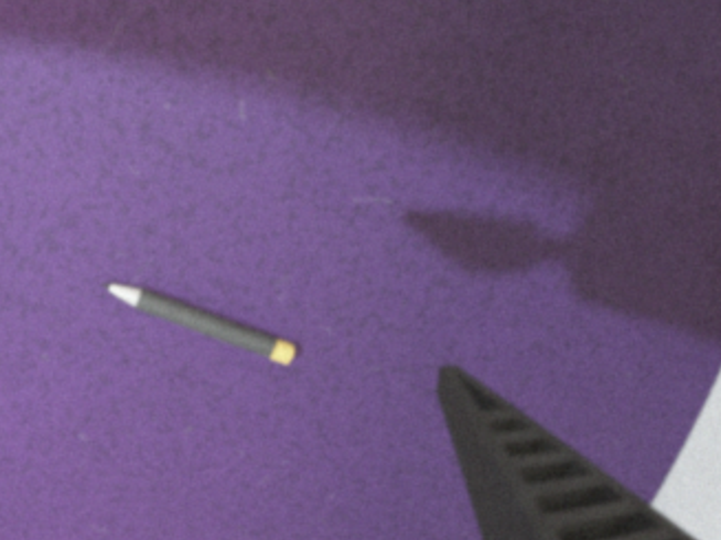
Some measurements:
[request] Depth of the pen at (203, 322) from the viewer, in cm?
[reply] 27.2
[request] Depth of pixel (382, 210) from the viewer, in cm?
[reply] 27.2
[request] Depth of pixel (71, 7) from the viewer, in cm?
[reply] 21.0
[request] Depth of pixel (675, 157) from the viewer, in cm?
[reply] 28.4
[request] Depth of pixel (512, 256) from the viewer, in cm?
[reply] 29.3
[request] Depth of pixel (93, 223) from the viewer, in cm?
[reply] 25.3
